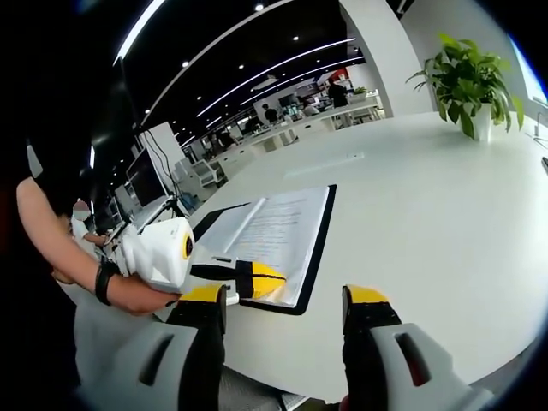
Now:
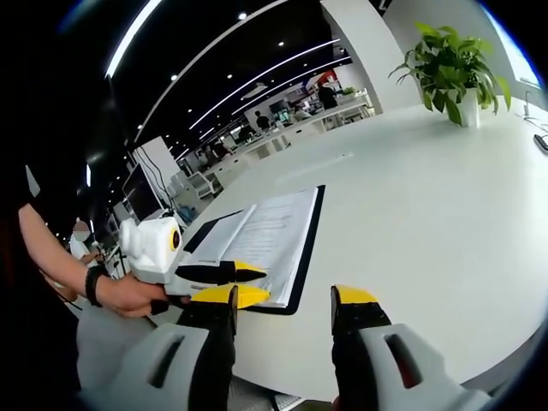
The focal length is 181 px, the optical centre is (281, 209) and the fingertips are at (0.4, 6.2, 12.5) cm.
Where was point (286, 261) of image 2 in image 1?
[296, 259]
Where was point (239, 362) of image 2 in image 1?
[240, 361]
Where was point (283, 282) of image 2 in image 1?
[293, 281]
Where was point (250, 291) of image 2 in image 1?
[258, 288]
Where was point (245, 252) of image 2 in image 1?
[253, 247]
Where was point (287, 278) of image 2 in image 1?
[296, 277]
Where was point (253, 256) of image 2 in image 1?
[262, 252]
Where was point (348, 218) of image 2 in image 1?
[359, 220]
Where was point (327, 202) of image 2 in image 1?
[338, 201]
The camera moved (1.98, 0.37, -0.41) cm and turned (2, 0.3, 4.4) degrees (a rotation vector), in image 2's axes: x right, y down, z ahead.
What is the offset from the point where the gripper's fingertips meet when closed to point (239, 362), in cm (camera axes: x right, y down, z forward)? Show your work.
In image 1: (240, 361)
Lens distortion: too large to triangulate
Depth ≈ 15.0 cm
Right of the camera ≈ -4.9 cm
Down from the camera ≈ 17.8 cm
From the fingertips = (right, down, depth) − fingertips = (-4.9, 17.8, 15.0) − (0.4, 6.2, 12.5) = (-5.3, 11.6, 2.5) cm
Between the fingers? no
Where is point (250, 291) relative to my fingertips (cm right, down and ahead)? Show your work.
In image 1: (258, 288)
Lens distortion: too large to triangulate
Depth ≈ 20.5 cm
Right of the camera ≈ -3.8 cm
Down from the camera ≈ 10.1 cm
From the fingertips = (right, down, depth) − fingertips = (-3.8, 10.1, 20.5) − (0.4, 6.2, 12.5) = (-4.2, 3.9, 8.0) cm
Between the fingers? no
